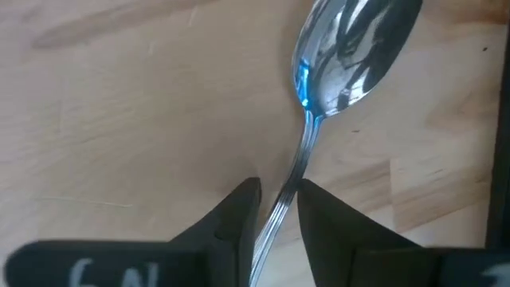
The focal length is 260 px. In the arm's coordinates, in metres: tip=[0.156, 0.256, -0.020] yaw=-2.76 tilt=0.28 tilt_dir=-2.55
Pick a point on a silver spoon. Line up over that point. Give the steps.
Silver spoon: at (351, 48)
Spot straight below the gripper: (279, 188)
Error right in the image ~ 0.023 m
Error up in the image ~ 0.057 m
Image right, in the arm's axes = (cos(yaw), sin(yaw)) = (cos(-2.76), sin(-2.76)) = (-0.928, -0.372)
Image up, in the arm's axes = (-sin(yaw), cos(yaw)) = (0.372, -0.928)
Move = error right * image right + error up * image up = 0.023 * (-0.928, -0.372) + 0.057 * (0.372, -0.928) = (0.000, -0.061) m
Target = tip + move = (0.156, 0.256) + (0.000, -0.061) = (0.156, 0.195) m
Distance to move = sqrt(0.000**2 + (-0.061)**2) = 0.061 m
Lined up to begin with (within 0.02 m)? 0.061 >= 0.02, so no
